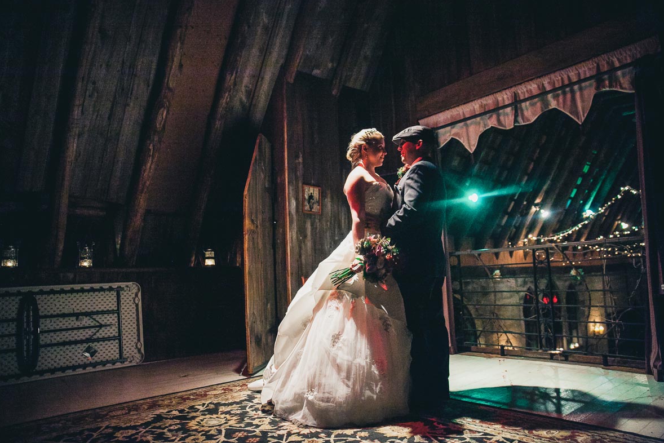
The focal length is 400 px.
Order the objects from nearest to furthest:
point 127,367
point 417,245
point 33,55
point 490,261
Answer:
point 417,245
point 33,55
point 127,367
point 490,261

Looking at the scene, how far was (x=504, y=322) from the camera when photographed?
1351 cm

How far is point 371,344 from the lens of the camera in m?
2.31

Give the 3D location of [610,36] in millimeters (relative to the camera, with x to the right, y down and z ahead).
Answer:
(2201, -1457, 3149)

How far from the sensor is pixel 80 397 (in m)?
3.26

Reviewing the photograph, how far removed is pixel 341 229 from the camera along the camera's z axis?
188 inches

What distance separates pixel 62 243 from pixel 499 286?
38.3 ft

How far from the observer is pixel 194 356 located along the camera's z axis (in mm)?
4999

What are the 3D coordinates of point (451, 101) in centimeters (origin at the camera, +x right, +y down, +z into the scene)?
(125, -125, 418)

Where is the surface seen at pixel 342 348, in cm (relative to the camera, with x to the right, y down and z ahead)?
(6, 72, 228)

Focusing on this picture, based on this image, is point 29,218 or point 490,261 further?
point 490,261

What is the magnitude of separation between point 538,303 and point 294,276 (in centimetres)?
244

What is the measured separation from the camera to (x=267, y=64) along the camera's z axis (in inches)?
180

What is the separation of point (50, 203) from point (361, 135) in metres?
3.42

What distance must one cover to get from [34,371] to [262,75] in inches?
155

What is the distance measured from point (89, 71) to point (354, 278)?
3368 mm

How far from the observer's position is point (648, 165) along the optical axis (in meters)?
3.01

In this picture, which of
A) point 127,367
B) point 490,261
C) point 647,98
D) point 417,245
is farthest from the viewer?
point 490,261

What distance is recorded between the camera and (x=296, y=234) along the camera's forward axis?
4.27m

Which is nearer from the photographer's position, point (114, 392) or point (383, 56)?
point (114, 392)

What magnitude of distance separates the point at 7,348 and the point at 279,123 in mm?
3545

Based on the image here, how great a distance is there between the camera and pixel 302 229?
434 cm
